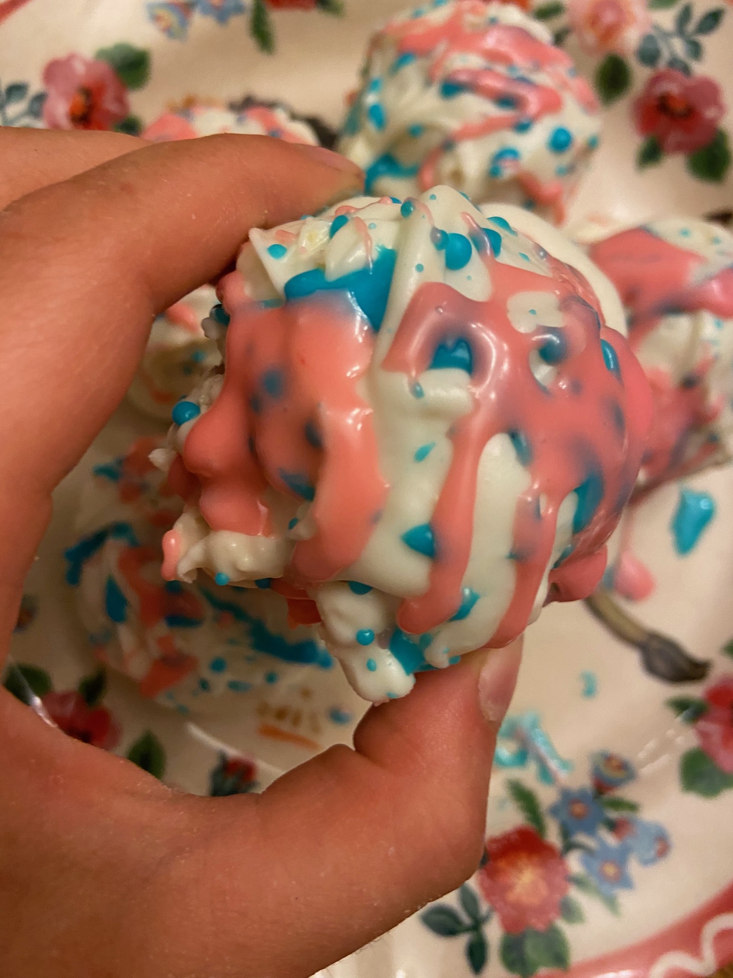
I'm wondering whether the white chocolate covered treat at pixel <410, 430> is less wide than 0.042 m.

Nope

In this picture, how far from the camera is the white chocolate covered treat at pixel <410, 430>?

0.118 m

